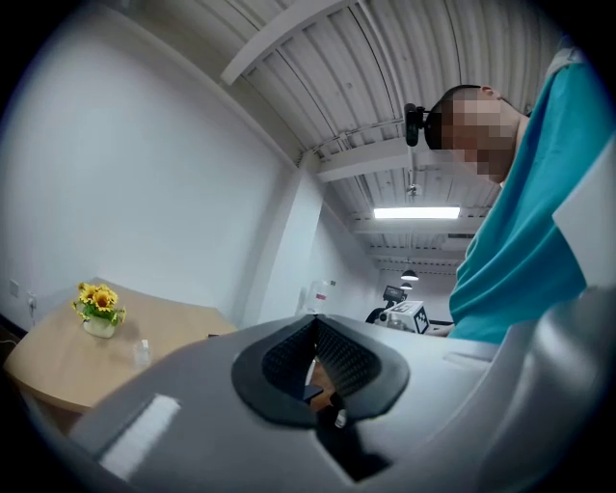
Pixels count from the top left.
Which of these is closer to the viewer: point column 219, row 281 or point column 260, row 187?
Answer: Point column 219, row 281
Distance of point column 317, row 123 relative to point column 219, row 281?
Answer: 6.7 feet
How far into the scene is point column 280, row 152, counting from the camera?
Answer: 5.1 feet
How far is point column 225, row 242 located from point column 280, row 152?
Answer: 4.0 feet
